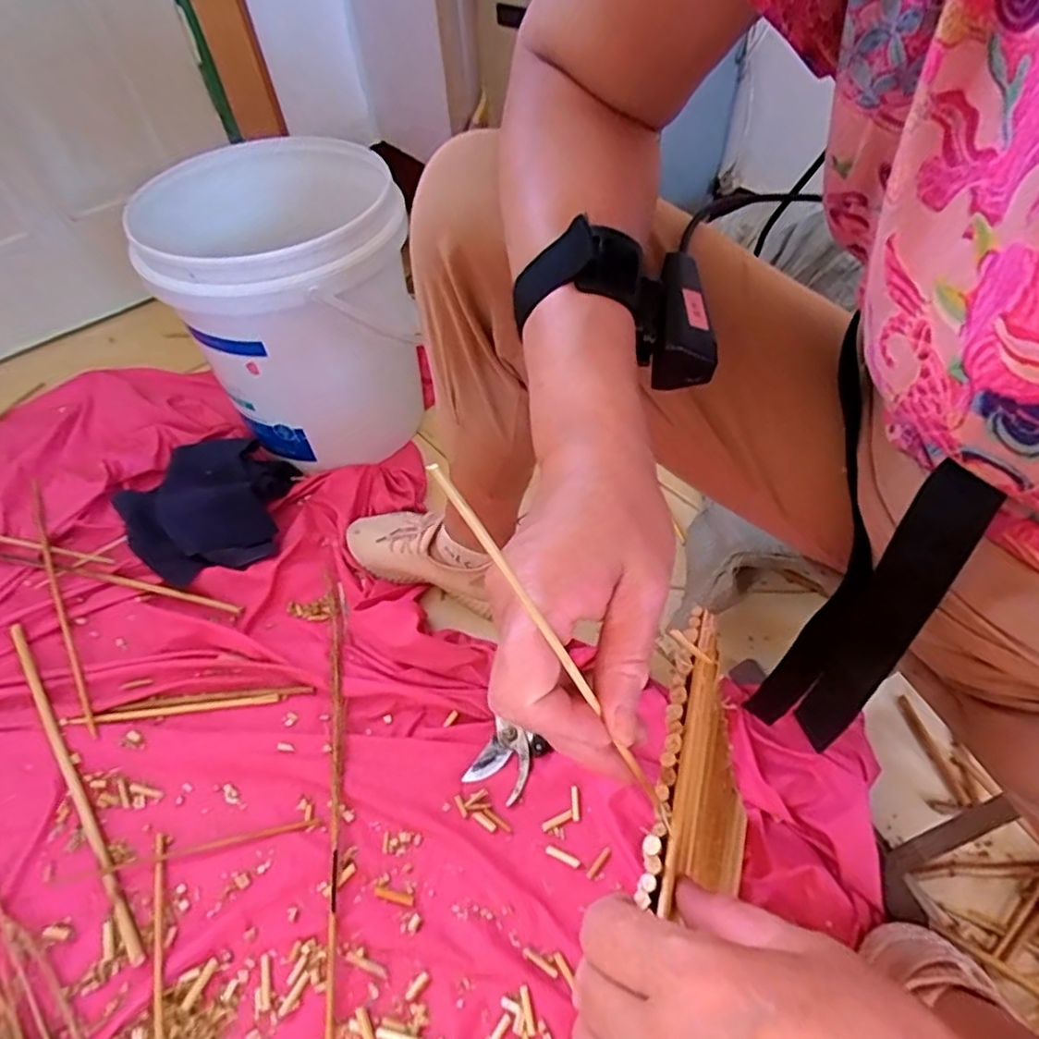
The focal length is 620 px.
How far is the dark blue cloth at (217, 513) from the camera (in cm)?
77.5
